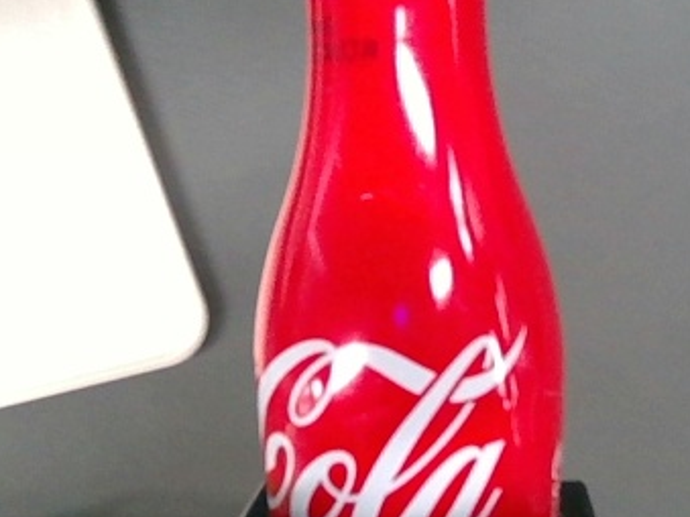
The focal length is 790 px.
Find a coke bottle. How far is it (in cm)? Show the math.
Pixel: (410, 353)
Opposite edges: (263, 279), (550, 279)
Apparent span = 550 − 263 = 287 px
Real span ≈ 4.2 cm
Depth = focal length × real span ÷ apparent span = 790 × 4.2 ÷ 287 = 11.6 cm
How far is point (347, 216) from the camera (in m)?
0.107
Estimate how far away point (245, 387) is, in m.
0.503
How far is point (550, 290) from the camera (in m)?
0.119
